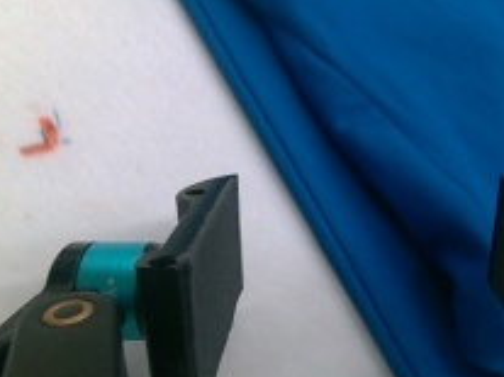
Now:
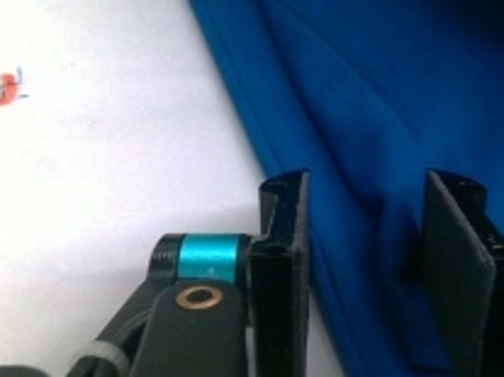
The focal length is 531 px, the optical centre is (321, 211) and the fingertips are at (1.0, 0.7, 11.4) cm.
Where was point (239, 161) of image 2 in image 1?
[277, 198]
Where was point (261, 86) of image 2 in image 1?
[284, 123]
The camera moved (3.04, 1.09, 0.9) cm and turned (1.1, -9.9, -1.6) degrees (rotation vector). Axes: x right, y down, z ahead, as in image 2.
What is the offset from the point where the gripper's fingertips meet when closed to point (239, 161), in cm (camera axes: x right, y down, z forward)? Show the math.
In image 1: (277, 198)
Lens distortion: small
With the camera's turn undone = (277, 198) rotated by (-1.1, 9.9, 1.6) degrees = (369, 208)
Disparity in x = 369 - 239 = 130 px
Pixels from centre = 369 - 321 = 48 px
Depth = (focal length * move right - pixels from centre * move ahead) / disparity = (531 * 3.04 - 48 * 0.9) / 130 = (1614.24 - 43.2) / 130 = 1571.04 / 130 = 12.1 cm
Right of the camera = (x - centre x) * depth / focal length = (239 - 321) * 12.1 / 531 = -1.9 cm
Down from the camera = (y - centre y) * depth / focal length = (161 - 211) * 12.1 / 531 = -1.1 cm
From the fingertips = (right, down, depth) - fingertips = (-1.9, -1.1, 12.1) - (1.0, 0.7, 11.4) = (-2.9, -1.8, 0.7) cm
Between the fingers? maybe
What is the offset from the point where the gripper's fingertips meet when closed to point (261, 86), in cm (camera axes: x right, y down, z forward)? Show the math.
In image 1: (284, 123)
Lens distortion: small
With the camera's turn undone = (284, 123) rotated by (-1.1, 9.9, 1.6) degrees = (378, 133)
Disparity in x = 378 - 261 = 117 px
Pixels from centre = 378 - 321 = 57 px
Depth = (focal length * move right - pixels from centre * move ahead) / disparity = (531 * 3.04 - 57 * 0.9) / 117 = (1614.24 - 51.3) / 117 = 1562.94 / 117 = 13.4 cm
Right of the camera = (x - centre x) * depth / focal length = (261 - 321) * 13.4 / 531 = -1.5 cm
Down from the camera = (y - centre y) * depth / focal length = (86 - 211) * 13.4 / 531 = -3.2 cm
From the fingertips = (right, down, depth) - fingertips = (-1.5, -3.2, 13.4) - (1.0, 0.7, 11.4) = (-2.5, -3.9, 2.0) cm
Between the fingers? no
